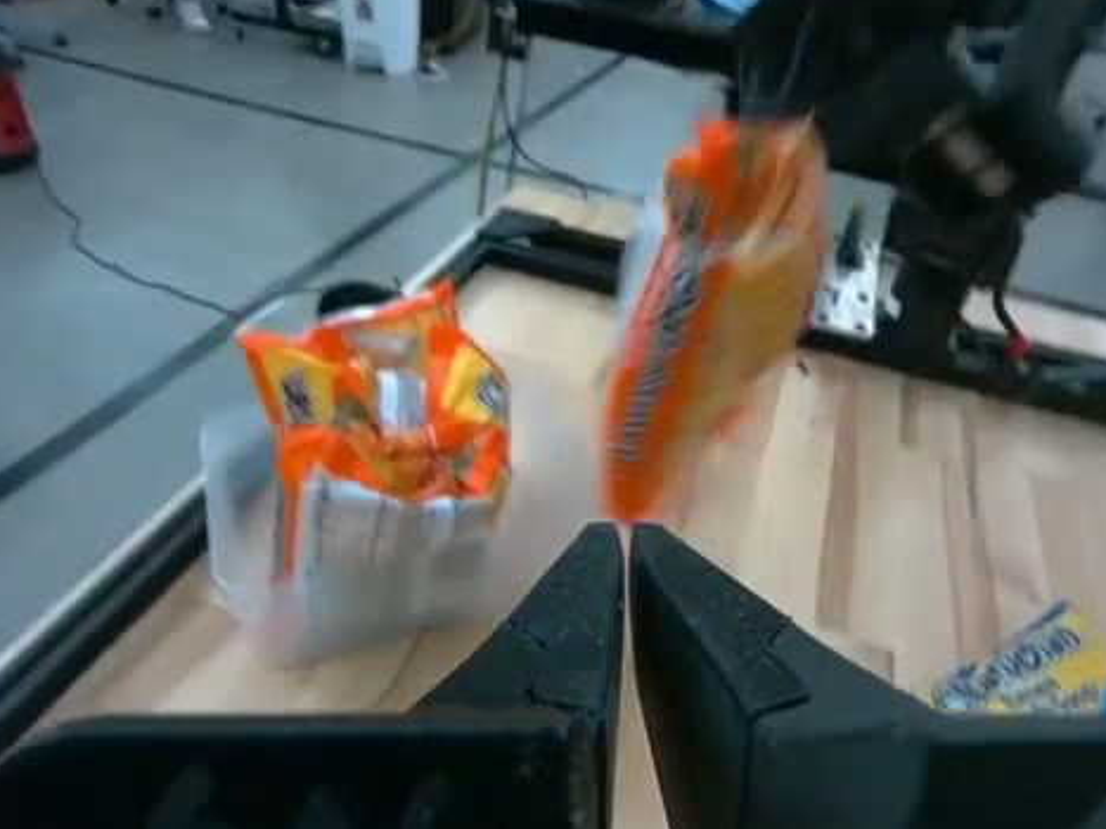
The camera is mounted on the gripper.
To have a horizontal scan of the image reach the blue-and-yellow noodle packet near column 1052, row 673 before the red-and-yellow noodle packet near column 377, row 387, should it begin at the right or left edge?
Right
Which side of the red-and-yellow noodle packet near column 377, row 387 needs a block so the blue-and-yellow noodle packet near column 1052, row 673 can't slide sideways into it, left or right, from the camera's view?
Right
